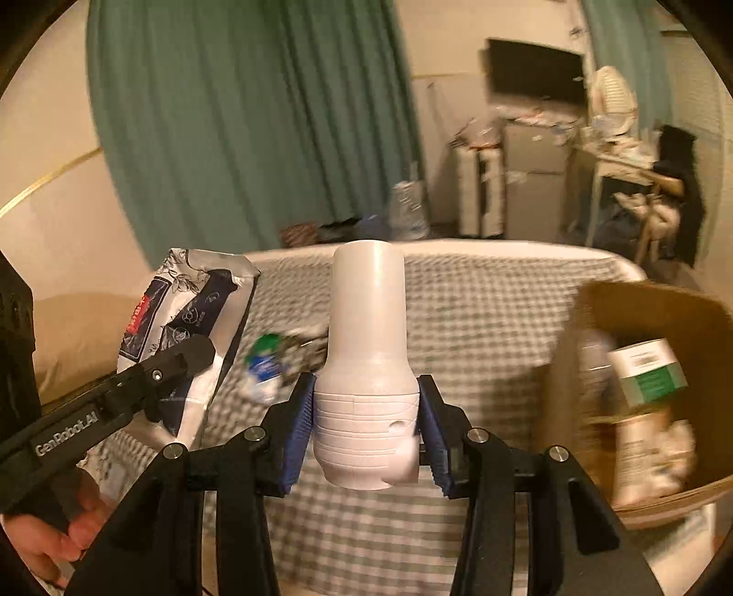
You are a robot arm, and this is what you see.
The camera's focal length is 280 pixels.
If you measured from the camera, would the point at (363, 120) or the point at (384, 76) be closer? The point at (384, 76).
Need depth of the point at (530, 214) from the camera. 1.48 m.
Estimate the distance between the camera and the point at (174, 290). 0.17 m.
